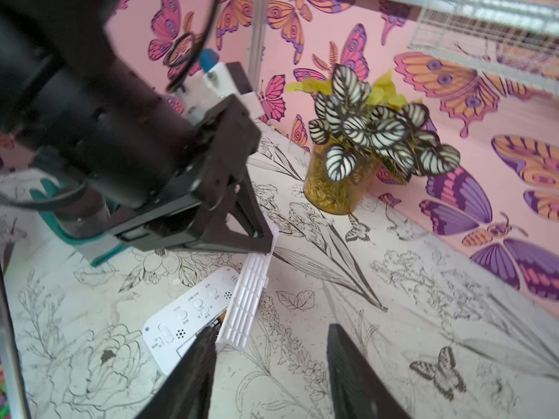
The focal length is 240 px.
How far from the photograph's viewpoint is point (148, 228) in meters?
0.122

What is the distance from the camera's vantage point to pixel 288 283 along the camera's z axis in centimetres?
41.2

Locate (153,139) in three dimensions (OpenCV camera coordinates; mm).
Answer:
(-57, -29, 104)

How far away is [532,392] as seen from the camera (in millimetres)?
374

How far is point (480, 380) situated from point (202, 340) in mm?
475

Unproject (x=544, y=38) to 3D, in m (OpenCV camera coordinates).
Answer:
(0.427, -0.257, 0.390)

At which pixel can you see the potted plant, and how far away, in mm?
[360,144], 338 mm

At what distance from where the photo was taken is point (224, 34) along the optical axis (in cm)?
70.0

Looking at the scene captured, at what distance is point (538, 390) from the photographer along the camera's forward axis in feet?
1.236

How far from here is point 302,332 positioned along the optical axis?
35.9 cm

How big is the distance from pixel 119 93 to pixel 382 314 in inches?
17.67

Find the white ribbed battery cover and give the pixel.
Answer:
[248,300]

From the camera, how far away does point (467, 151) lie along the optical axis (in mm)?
520

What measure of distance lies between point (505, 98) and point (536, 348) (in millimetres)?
421

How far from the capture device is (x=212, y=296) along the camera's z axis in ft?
1.043

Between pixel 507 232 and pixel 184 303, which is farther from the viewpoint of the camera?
pixel 507 232

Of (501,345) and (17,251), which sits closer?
(17,251)

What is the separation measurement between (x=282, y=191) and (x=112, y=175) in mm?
497
